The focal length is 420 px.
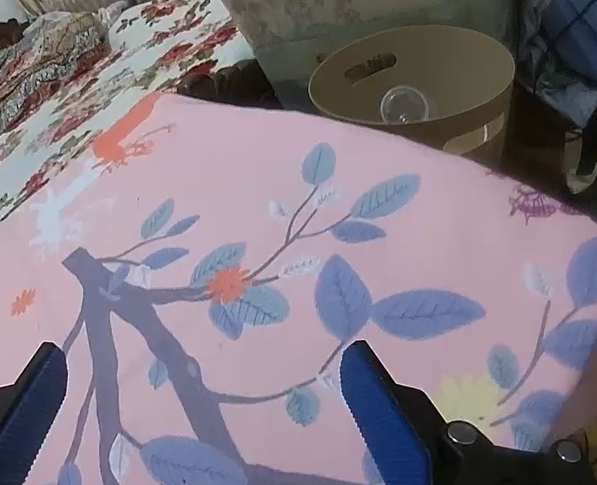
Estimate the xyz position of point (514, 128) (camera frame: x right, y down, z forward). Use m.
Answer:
(0.357, -0.177, 0.588)

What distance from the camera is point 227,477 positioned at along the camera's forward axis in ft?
0.54

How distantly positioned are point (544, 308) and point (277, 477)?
0.471ft

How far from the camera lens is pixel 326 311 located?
8.37 inches

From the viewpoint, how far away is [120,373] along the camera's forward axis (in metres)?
0.22

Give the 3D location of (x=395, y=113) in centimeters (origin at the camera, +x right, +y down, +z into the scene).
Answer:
(8.6, -10.8, 33.7)

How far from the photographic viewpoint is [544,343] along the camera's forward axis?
161 mm

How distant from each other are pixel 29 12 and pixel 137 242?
2.47 m

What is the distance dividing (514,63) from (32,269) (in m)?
0.50

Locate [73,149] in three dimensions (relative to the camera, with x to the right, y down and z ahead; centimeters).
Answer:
(-44.8, -19.3, 73.6)

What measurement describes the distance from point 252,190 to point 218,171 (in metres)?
0.05

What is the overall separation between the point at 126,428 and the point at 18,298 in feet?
0.69

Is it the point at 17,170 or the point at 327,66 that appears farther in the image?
the point at 17,170

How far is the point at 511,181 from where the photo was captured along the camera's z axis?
22.4cm

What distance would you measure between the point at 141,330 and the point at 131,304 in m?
0.03

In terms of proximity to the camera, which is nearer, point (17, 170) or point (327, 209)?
point (327, 209)

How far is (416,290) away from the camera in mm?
204

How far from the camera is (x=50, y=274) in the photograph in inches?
12.60

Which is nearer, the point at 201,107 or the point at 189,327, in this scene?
the point at 189,327

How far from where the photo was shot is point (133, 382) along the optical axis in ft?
0.70

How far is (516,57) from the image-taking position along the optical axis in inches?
24.15

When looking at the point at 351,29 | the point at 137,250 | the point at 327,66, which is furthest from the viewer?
the point at 351,29

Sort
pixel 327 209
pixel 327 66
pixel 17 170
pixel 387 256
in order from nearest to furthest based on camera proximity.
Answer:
pixel 387 256 → pixel 327 209 → pixel 327 66 → pixel 17 170
